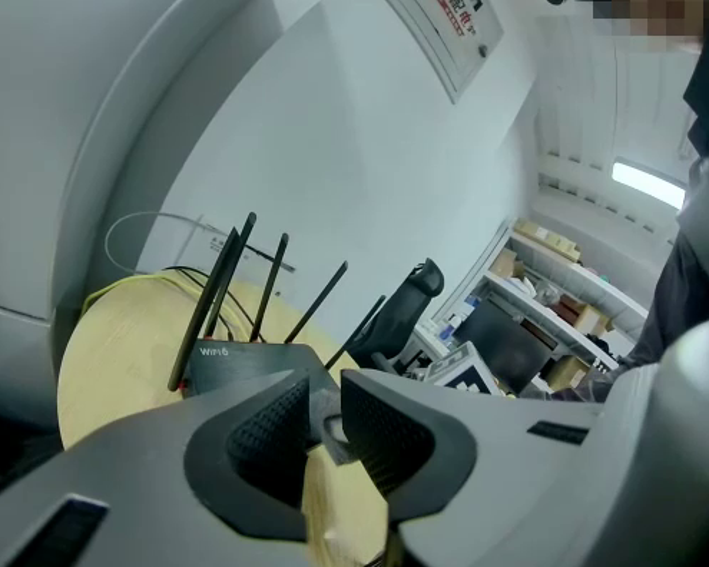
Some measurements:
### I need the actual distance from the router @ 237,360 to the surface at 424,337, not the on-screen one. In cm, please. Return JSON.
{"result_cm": 168.2}

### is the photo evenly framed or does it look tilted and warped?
tilted, with wide-angle distortion

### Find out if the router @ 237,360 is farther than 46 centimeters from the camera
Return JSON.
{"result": false}

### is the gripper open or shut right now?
it's partly open, with a small gap between the fingers.

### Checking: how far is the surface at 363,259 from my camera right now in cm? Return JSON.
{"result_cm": 81.5}

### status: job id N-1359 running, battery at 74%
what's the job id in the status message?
N-1359

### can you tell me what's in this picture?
a gripper with dark padded fingers is over a round light wood surface with a black multi-antenna router on it, with an office chair, shelves and part of a person in the background.

